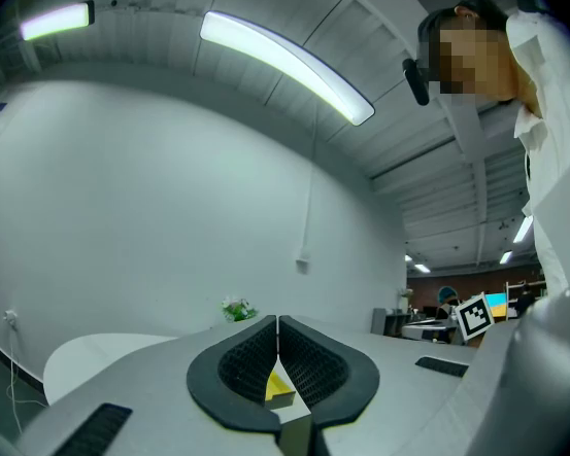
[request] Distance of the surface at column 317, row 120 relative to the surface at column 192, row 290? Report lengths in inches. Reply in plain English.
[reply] Straight-line distance, the surface at column 192, row 290 to the surface at column 317, row 120: 66.6 in.
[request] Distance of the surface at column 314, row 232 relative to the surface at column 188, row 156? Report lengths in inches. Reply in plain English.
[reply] Straight-line distance, the surface at column 188, row 156 to the surface at column 314, row 232: 38.7 in.
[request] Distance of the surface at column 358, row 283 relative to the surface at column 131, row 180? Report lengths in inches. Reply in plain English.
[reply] Straight-line distance, the surface at column 131, row 180 to the surface at column 358, row 283: 70.8 in.
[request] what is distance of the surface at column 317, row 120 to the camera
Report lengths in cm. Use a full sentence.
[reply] Measured from the camera, the surface at column 317, row 120 is 134.2 cm away.
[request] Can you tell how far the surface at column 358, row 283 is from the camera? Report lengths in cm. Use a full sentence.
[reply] Looking through the camera, the surface at column 358, row 283 is about 128.9 cm away.
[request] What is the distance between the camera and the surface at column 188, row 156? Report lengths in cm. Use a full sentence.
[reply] Relative to the camera, the surface at column 188, row 156 sits at a depth of 79.8 cm.
